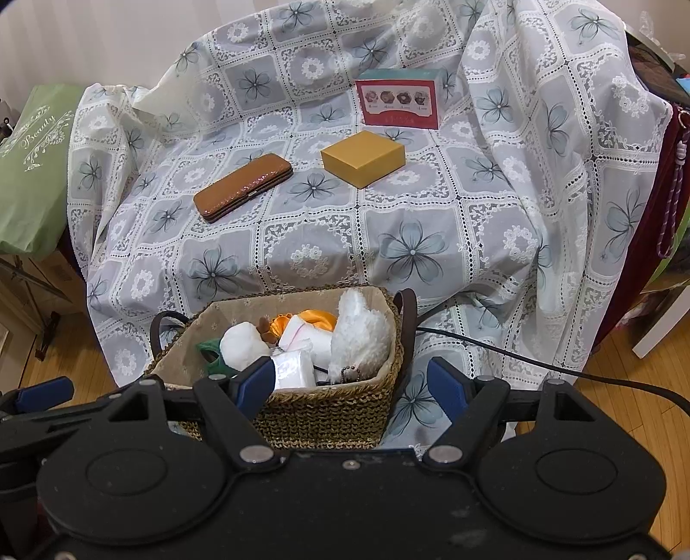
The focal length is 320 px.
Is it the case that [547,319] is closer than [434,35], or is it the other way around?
[547,319]

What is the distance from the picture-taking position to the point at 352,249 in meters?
0.354

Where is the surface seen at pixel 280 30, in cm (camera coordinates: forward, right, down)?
(46.5, -14.0, -48.8)

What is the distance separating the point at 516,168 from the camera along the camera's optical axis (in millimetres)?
363

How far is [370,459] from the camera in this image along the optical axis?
0.183ft

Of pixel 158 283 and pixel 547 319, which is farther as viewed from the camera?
pixel 158 283

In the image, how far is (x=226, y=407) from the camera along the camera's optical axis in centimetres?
7.3

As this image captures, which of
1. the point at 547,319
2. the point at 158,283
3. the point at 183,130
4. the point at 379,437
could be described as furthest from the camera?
the point at 183,130

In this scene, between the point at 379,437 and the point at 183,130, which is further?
the point at 183,130

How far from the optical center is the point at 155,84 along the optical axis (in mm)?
542

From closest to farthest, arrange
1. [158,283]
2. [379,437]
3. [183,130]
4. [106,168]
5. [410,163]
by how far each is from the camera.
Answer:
[379,437] < [158,283] < [410,163] < [106,168] < [183,130]

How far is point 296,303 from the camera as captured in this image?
387 mm

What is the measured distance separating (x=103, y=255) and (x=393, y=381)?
0.536 meters

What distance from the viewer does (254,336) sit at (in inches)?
12.69

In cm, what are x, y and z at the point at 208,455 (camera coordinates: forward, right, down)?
(5.2, -2.8, 3.4)

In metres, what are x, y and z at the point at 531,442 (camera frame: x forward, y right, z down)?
(0.054, 0.038, 0.033)

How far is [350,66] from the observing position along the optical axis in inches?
20.57

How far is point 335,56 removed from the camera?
1.691 ft

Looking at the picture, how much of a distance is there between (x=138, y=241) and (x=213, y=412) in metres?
0.485

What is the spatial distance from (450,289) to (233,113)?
1.923 ft

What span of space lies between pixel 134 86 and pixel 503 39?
78.6 cm

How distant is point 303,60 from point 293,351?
0.556m

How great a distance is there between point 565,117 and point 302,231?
1.051 ft
